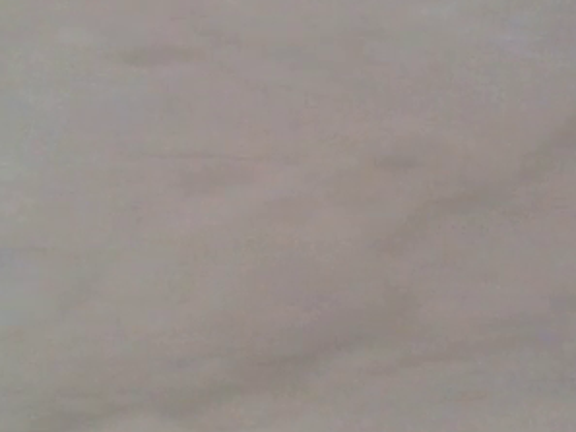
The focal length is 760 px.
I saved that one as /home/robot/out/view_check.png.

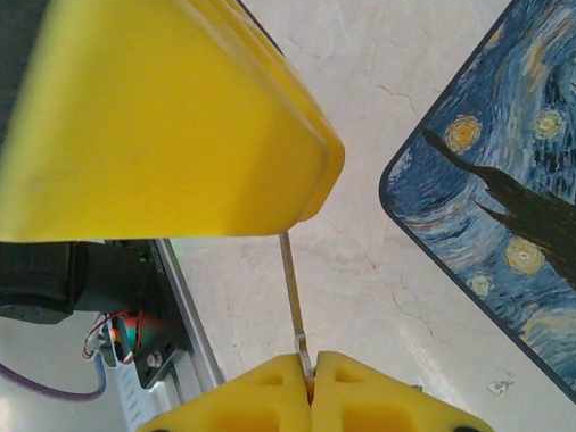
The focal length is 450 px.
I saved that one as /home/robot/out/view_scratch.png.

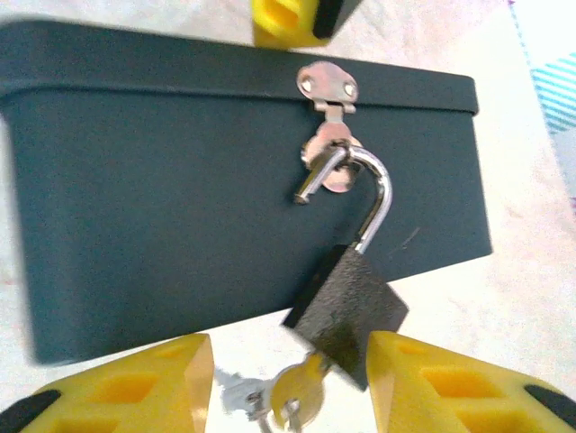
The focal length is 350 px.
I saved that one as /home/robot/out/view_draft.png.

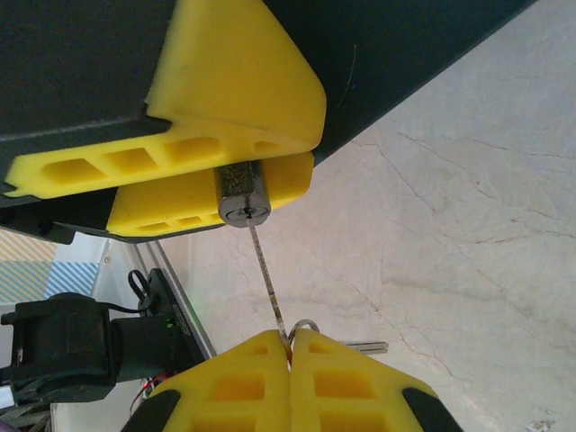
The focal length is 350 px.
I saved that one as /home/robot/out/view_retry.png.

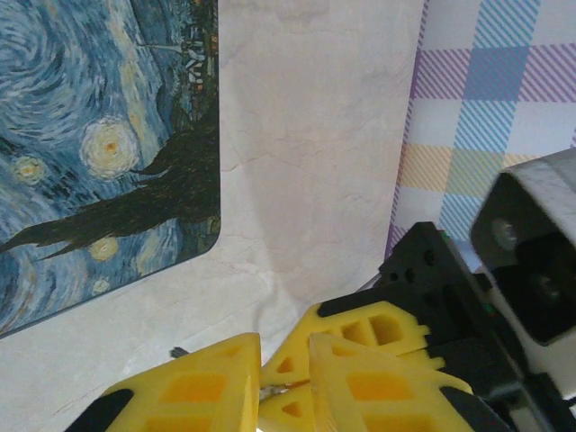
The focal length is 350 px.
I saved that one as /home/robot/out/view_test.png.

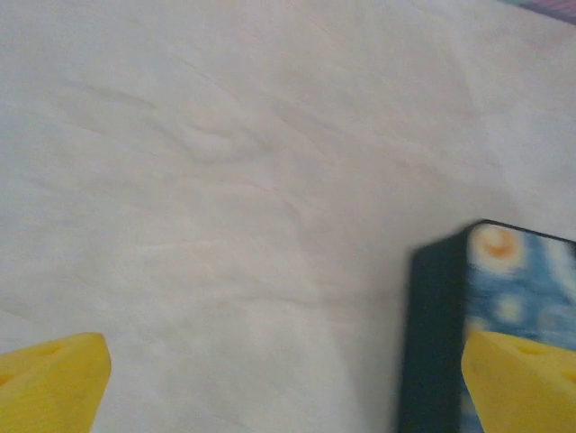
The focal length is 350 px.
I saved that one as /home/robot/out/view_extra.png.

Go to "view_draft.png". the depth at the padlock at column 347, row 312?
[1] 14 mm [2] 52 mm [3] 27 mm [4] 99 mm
4
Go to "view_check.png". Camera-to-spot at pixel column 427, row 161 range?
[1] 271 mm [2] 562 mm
1
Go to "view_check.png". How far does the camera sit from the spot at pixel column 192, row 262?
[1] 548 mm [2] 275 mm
2
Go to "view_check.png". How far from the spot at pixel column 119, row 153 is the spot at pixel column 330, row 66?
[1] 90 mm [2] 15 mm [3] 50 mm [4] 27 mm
1
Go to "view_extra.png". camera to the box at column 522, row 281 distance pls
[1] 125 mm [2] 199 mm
2
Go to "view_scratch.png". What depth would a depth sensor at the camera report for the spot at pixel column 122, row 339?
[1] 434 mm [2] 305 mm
1
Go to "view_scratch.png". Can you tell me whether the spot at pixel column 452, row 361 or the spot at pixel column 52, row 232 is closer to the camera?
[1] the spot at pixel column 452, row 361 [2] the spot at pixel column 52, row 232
2
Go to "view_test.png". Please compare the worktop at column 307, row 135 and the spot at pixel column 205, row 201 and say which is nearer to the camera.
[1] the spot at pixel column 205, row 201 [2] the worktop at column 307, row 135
1
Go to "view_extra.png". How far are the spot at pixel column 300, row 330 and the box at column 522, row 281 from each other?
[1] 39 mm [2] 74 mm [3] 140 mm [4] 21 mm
3
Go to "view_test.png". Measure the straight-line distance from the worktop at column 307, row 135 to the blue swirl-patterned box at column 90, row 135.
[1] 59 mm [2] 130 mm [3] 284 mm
3
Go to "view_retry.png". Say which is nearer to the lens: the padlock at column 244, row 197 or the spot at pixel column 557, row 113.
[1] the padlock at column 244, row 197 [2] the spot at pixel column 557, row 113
1
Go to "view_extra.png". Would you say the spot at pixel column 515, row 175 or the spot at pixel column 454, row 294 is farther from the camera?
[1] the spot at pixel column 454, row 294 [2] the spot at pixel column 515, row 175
2
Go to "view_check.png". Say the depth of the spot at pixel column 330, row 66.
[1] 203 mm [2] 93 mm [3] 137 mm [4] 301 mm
4
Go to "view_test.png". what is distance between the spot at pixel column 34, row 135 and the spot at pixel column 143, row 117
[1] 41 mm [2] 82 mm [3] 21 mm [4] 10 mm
1
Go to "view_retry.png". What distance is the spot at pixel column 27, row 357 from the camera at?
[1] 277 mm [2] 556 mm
1
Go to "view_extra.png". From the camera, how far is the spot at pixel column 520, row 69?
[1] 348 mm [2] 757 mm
1
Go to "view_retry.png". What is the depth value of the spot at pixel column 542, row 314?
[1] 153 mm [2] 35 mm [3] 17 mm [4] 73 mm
1
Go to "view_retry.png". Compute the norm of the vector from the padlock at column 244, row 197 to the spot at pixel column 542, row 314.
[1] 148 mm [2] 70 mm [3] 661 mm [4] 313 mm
1
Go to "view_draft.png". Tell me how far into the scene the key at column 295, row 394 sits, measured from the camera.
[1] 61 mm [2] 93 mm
2
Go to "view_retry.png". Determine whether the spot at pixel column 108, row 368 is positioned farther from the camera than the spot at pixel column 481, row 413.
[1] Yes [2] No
1
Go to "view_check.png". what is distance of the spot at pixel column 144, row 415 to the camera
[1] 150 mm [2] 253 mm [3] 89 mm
2
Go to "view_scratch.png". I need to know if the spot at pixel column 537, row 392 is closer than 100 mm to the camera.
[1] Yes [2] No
2
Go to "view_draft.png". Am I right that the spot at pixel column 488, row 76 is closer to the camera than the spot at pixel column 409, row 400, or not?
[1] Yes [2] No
2
